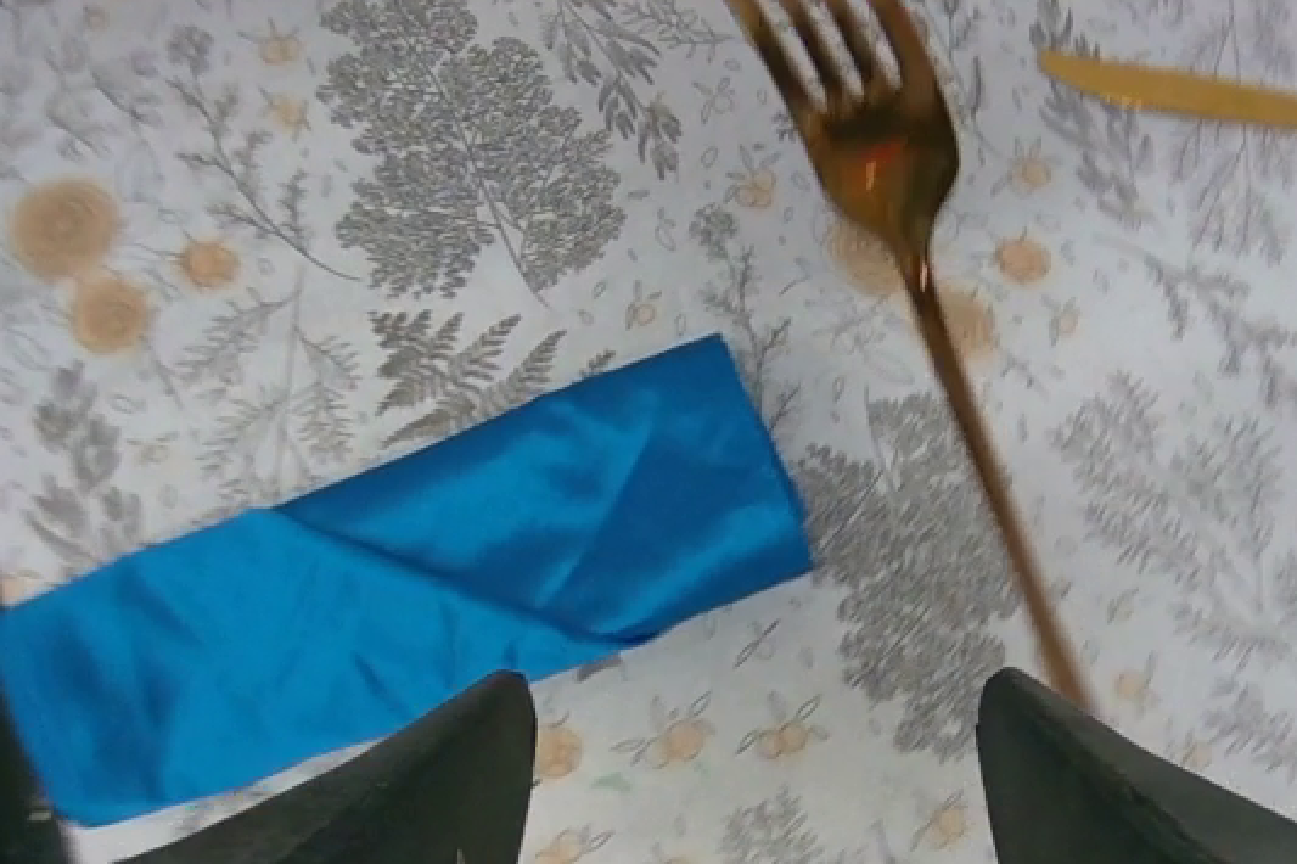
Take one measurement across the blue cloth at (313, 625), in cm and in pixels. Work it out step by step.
Real size: about 24.9 cm
Edge pixels: (23, 737), (773, 450)
Size in pixels = sqrt((773 - 23)^2 + (737 - 450)^2) = 803 px
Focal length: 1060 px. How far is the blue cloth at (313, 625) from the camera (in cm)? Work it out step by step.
Depth = focal length * real size / size in pixels = 1060 * 24.9 / 803 = 32.9 cm
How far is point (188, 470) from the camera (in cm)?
36.8
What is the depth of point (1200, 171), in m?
0.415
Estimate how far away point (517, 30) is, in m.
0.413
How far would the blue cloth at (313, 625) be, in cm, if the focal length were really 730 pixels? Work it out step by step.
Depth = focal length * real size / size in pixels = 730 * 24.9 / 803 = 22.6 cm
